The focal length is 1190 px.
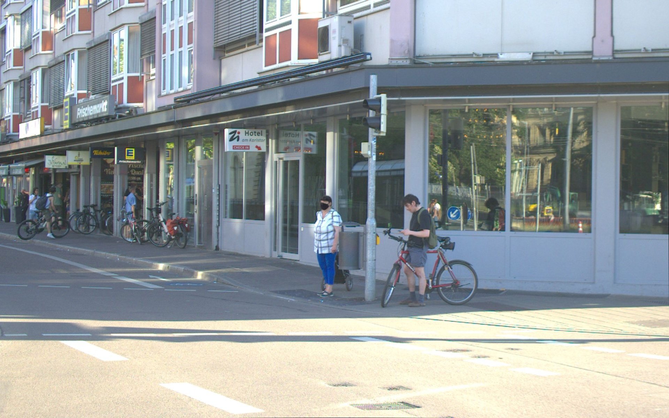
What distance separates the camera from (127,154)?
35401mm

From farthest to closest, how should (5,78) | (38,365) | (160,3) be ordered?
1. (5,78)
2. (160,3)
3. (38,365)

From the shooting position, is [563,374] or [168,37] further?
[168,37]

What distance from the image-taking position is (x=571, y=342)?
44.4 feet

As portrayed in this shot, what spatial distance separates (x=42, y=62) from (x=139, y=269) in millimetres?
28122

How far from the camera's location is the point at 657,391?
9.76 metres

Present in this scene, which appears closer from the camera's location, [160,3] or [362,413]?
[362,413]

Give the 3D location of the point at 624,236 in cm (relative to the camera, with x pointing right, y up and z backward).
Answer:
(475, -51, -1942)

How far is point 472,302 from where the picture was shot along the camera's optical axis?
1782 centimetres

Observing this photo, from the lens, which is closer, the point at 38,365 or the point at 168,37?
the point at 38,365

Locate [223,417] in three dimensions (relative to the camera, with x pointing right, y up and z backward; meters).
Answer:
(-0.75, -1.46, -8.28)

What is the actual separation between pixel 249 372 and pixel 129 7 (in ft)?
92.0

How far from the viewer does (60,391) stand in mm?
9227

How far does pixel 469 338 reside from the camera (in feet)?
45.4

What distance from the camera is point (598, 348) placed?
13.1 meters

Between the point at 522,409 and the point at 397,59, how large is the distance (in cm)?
1319

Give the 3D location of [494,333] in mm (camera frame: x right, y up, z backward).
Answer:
(1955, -1544, -14351)

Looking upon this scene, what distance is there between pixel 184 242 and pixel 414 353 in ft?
68.8

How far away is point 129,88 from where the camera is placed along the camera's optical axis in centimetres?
3714

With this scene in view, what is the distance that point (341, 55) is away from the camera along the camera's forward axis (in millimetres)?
22186

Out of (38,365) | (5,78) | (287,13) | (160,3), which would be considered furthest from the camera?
(5,78)

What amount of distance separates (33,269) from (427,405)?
52.2 ft

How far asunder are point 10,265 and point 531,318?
40.6 feet
